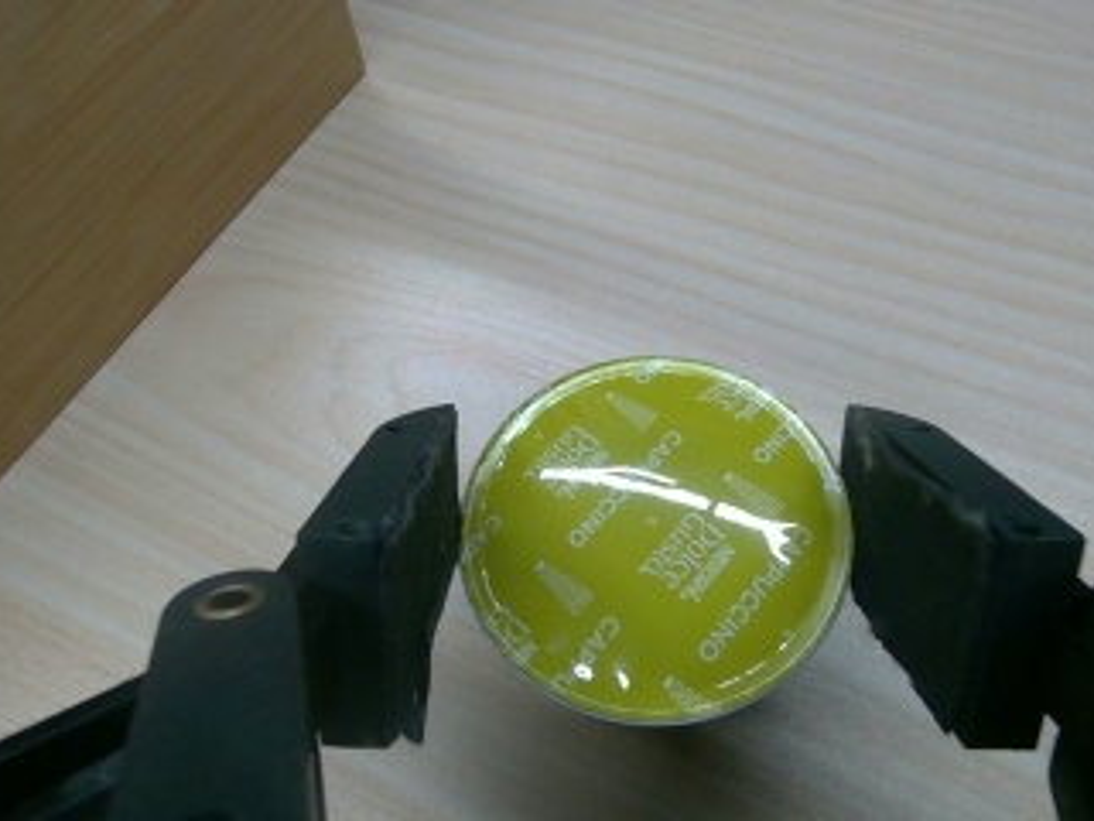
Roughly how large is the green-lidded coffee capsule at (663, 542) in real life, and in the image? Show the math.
Real size ≈ 4.5 cm
Edge pixels: (466, 542), (849, 542)
Size in pixels = 849 - 466 = 383 px
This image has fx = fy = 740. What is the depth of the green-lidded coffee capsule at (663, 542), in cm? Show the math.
Distance = focal length * real size / size in pixels = 740 * 4.5 / 383 = 8.7 cm
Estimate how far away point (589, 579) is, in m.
0.085
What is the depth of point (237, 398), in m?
0.152
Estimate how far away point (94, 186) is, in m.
0.139
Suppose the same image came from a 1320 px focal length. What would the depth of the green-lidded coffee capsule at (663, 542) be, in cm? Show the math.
Distance = focal length * real size / size in pixels = 1320 * 4.5 / 383 = 15.5 cm
